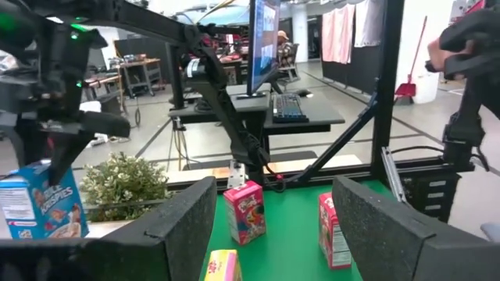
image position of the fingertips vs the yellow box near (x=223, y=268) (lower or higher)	higher
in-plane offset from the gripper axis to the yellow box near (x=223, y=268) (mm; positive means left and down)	+51, +223
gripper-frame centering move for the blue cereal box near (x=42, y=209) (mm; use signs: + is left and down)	+273, +130
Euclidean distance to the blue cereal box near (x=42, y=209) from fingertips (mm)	346
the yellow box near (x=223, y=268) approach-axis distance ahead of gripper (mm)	167
